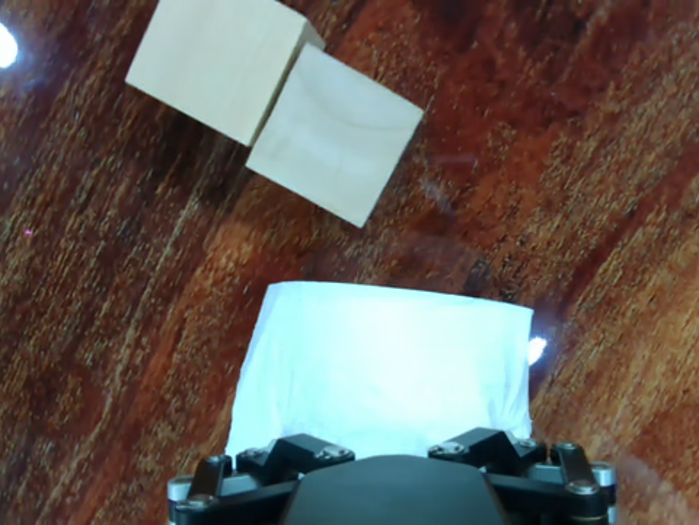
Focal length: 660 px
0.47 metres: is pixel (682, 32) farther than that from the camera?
no

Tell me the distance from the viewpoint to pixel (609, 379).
35.2 centimetres

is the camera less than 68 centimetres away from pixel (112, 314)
yes

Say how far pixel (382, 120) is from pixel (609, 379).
19.2 centimetres

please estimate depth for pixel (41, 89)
35.7 centimetres

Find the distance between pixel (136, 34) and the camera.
34.8 centimetres

